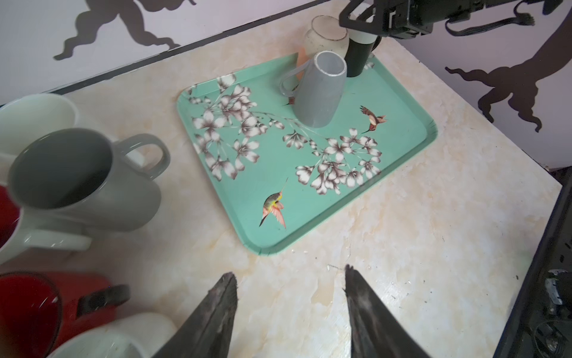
To center on the green flowered tray located at <257, 148>, the arm must translate left.
From the fingertips, the nearer of the handle located at <134, 142> and the gray mug located at <74, 178> is the handle.
The green flowered tray located at <257, 148> lies ahead of the gripper tips, along the gripper axis, by 10 inches.
